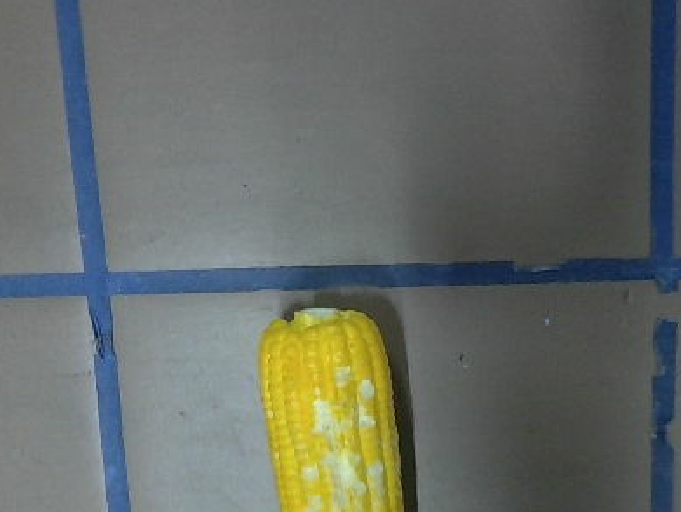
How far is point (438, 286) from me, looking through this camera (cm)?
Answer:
34 centimeters.
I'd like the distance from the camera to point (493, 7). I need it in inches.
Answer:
13 inches.
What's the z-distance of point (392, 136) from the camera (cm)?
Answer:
33 centimeters.
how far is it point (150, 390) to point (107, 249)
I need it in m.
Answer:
0.06 meters.
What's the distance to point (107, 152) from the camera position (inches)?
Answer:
14 inches.
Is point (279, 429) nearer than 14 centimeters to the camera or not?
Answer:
Nope.
